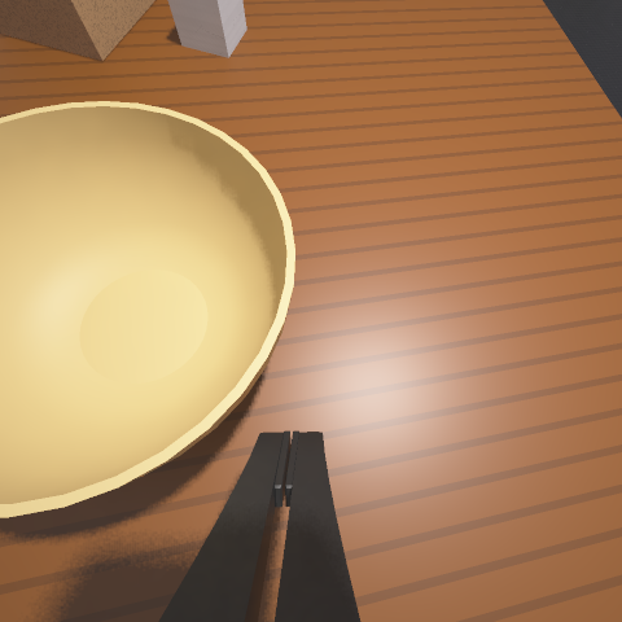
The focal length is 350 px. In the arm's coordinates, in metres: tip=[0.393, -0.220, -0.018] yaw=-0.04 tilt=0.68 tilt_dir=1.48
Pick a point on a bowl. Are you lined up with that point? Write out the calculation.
Bowl: at (88, 301)
Spot straight below the gripper: (297, 445)
Gap right in the image ~ -0.104 m
Gap up in the image ~ 0.068 m
Image right, in the arm's axes = (cos(yaw), sin(yaw)) = (cos(-0.04), sin(-0.04)) = (0.999, -0.040)
Image up, in the arm's axes = (-sin(yaw), cos(yaw)) = (0.040, 0.999)
Move = gap right * image right + gap up * image up = -0.104 * (0.999, -0.040) + 0.068 * (0.040, 0.999) = (-0.101, 0.072) m
Goal = tip + move = (0.393, -0.220) + (-0.101, 0.072) = (0.292, -0.148) m
Distance to move = sqrt((-0.101)**2 + 0.072**2) = 0.124 m
Lined up (within 0.02 m)? 0.124 >= 0.02, so no
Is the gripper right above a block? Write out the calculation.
Block: at (209, 23)
Spot straight below the gripper: (297, 445)
Gap right in the image ~ -0.067 m
Gap up in the image ~ 0.267 m
Image right, in the arm's axes = (cos(yaw), sin(yaw)) = (cos(-0.04), sin(-0.04)) = (0.999, -0.040)
Image up, in the arm's axes = (-sin(yaw), cos(yaw)) = (0.040, 0.999)
Move = gap right * image right + gap up * image up = -0.067 * (0.999, -0.040) + 0.267 * (0.040, 0.999) = (-0.056, 0.269) m
Goal = tip + move = (0.393, -0.220) + (-0.056, 0.269) = (0.337, 0.049) m
Distance to move = sqrt((-0.056)**2 + 0.269**2) = 0.275 m
Lined up (within 0.02 m)? 0.275 >= 0.02, so no
